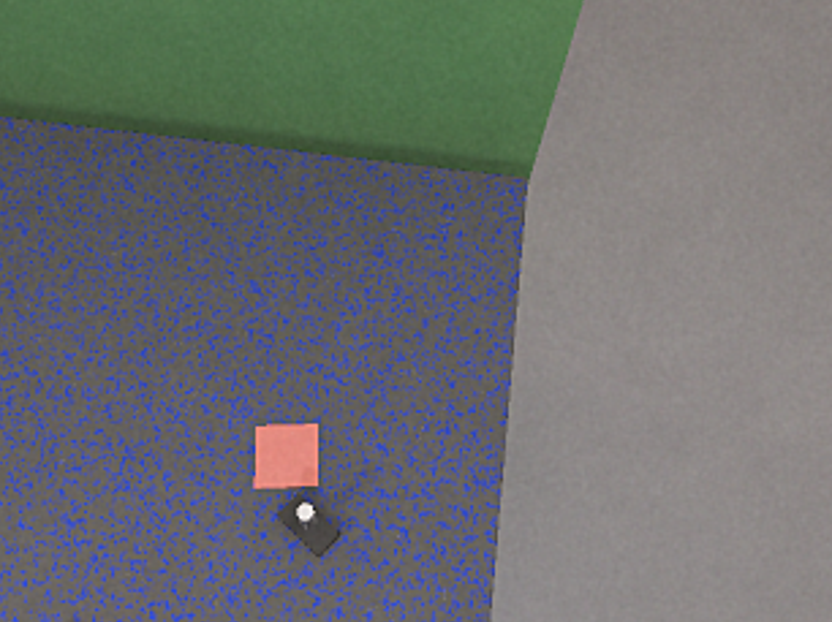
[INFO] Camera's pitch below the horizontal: 68°
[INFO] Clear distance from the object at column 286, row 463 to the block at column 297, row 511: 0.010 m
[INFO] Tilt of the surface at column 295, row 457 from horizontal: 0°
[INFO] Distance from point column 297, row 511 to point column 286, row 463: 0.100 m
